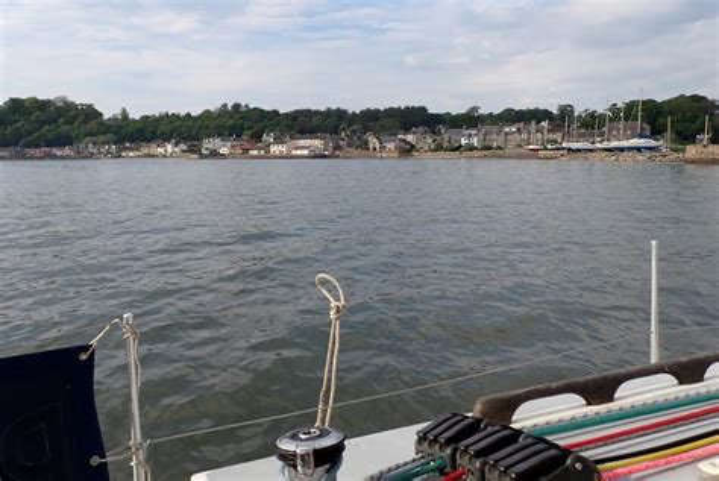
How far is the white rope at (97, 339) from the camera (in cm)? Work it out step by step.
Edges: (118, 317), (79, 359)
Physical size ~ 18.2 cm
Apparent size = sqrt((118 - 79)**2 + (359 - 317)**2) = 57 px
Focal length ~ 640 px
Depth = focal length * physical size / apparent size = 640 * 18.2 / 57 = 204.4 cm
